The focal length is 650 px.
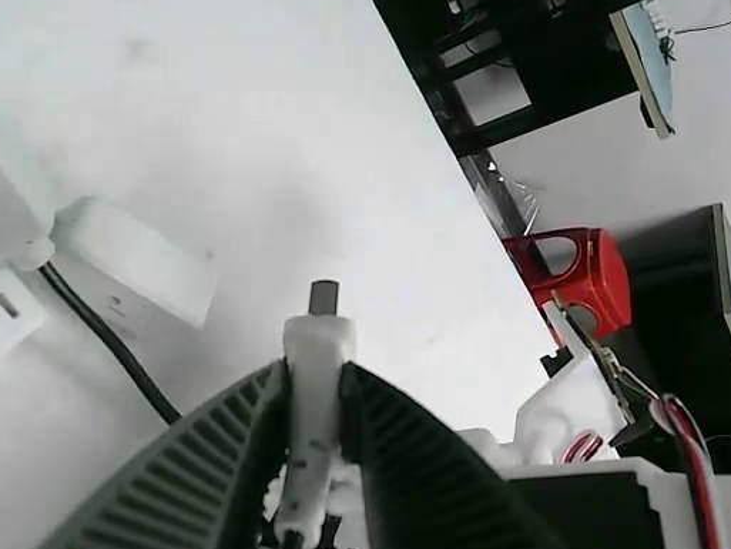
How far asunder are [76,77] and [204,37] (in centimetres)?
6.3

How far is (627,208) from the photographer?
1969 mm

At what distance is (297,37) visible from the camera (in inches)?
11.41

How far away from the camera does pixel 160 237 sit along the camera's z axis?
0.201 m

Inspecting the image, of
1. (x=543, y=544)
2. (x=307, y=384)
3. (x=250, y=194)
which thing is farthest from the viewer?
(x=250, y=194)

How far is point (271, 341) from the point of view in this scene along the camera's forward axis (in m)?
0.246

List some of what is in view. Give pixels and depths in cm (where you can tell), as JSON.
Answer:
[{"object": "black cable", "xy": [120, 351]}, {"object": "white two-prong plug", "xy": [318, 335], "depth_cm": 12.1}, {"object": "white table", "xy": [200, 36], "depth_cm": 24.1}]

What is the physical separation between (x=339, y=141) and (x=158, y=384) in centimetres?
14.9

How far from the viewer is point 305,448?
0.381 feet

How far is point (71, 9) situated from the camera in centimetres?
19.8

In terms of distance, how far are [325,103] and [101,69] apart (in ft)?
0.383

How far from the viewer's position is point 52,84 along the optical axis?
189mm

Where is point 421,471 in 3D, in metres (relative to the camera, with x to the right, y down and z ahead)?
(0.008, 0.028, 0.095)

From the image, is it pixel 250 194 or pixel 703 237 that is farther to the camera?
pixel 703 237

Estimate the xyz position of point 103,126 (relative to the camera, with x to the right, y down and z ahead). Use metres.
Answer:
(-0.084, -0.047, 0.201)

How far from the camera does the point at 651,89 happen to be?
51.02 inches

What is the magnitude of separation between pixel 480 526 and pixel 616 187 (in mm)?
2016

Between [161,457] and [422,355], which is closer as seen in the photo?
[161,457]
